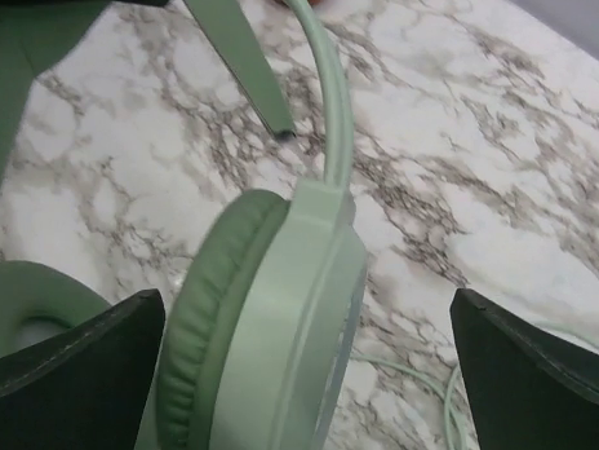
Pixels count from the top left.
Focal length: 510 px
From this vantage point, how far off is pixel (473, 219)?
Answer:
It's roughly 445 mm from the lens.
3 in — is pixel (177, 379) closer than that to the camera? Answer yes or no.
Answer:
no
